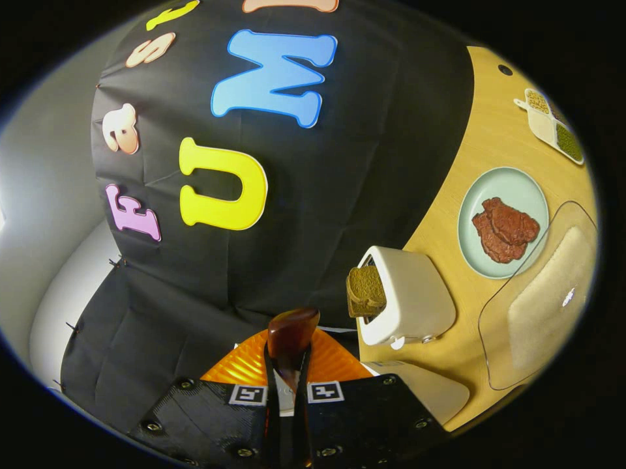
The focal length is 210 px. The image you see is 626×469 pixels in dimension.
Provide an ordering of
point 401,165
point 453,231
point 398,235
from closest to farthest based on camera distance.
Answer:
point 453,231
point 401,165
point 398,235

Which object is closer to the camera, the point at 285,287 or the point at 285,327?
the point at 285,327

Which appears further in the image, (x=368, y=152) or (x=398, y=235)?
(x=398, y=235)

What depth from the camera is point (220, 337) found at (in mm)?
781

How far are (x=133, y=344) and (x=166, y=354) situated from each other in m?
0.18

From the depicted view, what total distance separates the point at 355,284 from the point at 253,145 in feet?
1.41

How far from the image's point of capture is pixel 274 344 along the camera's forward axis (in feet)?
0.30

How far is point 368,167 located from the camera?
483 mm

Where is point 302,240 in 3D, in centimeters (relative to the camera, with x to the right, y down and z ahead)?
(-3.1, 1.9, 61.9)

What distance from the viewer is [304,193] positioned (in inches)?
21.15

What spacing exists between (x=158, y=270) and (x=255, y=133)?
77.1 cm

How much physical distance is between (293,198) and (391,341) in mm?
441

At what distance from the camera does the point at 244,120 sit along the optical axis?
16.75 inches

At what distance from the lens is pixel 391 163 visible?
47.0 centimetres

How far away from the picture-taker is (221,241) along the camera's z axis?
64.1cm

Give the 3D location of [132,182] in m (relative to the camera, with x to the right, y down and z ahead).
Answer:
(-0.650, -0.226, 0.535)

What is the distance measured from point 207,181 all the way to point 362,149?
17.06 inches

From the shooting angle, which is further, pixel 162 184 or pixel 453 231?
pixel 162 184

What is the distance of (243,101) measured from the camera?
39.3cm

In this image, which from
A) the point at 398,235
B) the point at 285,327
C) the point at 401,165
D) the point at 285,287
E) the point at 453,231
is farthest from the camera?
the point at 285,287

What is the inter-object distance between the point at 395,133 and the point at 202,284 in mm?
886

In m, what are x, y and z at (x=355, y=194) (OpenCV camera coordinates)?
(0.111, -0.117, 0.529)

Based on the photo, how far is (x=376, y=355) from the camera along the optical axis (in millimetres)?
514
